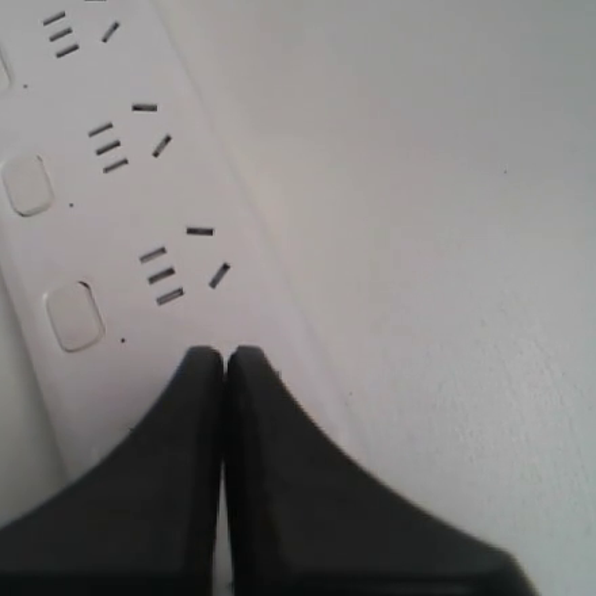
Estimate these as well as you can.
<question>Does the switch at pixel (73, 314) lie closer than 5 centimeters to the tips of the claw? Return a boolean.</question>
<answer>False</answer>
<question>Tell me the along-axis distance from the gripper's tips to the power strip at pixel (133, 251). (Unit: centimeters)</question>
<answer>7.1</answer>
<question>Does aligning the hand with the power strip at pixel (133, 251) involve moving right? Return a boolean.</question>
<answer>False</answer>
